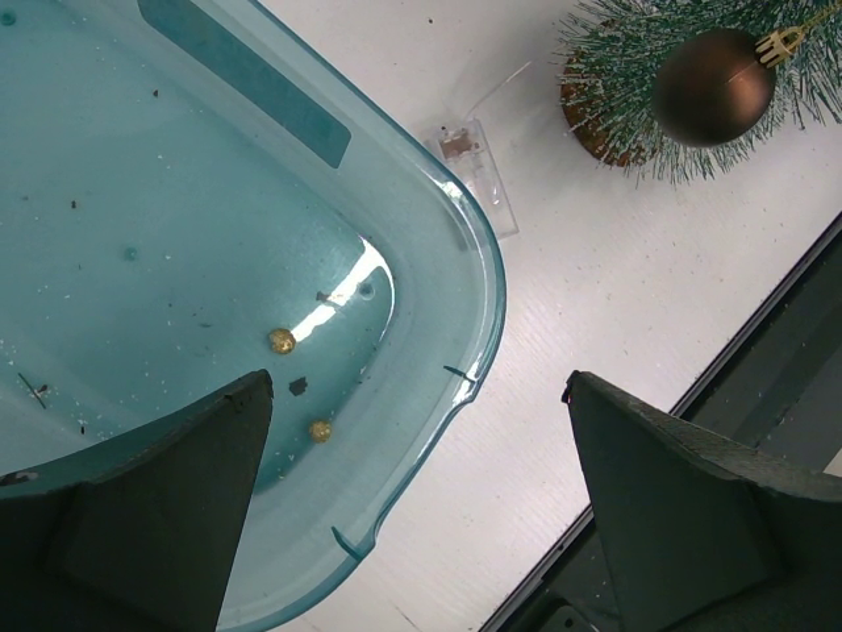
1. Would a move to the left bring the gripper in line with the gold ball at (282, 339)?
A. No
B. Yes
B
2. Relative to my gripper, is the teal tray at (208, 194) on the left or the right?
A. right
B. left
B
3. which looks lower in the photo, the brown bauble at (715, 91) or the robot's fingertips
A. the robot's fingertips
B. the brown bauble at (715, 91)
A
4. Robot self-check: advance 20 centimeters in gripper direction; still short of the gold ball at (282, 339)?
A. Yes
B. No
B
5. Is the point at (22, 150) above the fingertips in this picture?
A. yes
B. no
A
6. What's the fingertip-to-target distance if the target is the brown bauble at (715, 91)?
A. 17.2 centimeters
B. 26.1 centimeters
A
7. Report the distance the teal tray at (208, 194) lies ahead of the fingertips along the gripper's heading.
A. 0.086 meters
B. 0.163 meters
B
